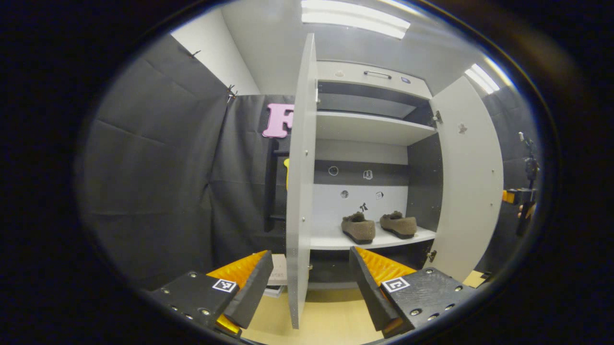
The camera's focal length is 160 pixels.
point (243, 179) camera distance (centimetres): 110.5
point (256, 144) depth (centimetres): 118.3
point (226, 172) vs point (246, 283) closest: point (246, 283)
point (247, 164) distance to camera (centimetres): 113.4
point (419, 259) range from camera (centimetres): 46.8
straight-line distance point (246, 283) to point (419, 259) (centimetres): 78.0
point (210, 170) depth (centimetres): 102.6
3D dist point (210, 170) to point (243, 179) (centimetres): 29.1
